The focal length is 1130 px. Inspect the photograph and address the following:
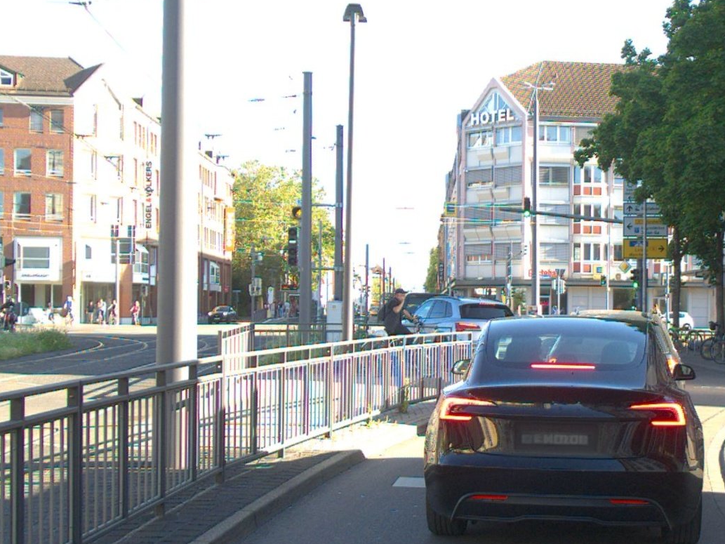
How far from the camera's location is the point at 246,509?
7875 mm

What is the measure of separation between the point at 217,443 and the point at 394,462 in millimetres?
2656

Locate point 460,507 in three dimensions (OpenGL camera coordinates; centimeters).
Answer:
(59, -137, -685)

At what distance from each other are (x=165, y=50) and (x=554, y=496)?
531 cm

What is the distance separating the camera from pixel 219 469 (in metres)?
8.87

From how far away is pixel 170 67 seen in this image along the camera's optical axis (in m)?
10.0

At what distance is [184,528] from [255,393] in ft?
8.25

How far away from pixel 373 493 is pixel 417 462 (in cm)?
181

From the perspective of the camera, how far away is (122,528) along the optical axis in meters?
7.15

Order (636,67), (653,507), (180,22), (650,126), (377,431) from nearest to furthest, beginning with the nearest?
(653,507), (180,22), (377,431), (650,126), (636,67)

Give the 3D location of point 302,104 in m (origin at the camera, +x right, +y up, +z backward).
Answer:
(-1.39, 3.78, -27.34)

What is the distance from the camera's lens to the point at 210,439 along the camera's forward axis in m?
8.60

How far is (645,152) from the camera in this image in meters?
33.4

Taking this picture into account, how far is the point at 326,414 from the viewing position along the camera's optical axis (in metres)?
11.4

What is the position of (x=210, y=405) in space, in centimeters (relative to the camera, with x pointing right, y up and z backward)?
(-112, -95, -859)

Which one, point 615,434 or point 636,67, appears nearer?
point 615,434

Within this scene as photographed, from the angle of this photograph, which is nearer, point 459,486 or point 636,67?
point 459,486

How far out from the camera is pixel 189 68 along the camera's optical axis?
9.94 metres

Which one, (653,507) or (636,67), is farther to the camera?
(636,67)

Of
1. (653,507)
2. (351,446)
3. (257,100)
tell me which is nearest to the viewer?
(653,507)

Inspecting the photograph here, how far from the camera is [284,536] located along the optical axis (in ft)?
24.7

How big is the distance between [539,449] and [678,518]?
3.13 feet

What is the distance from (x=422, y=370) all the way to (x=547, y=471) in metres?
8.33
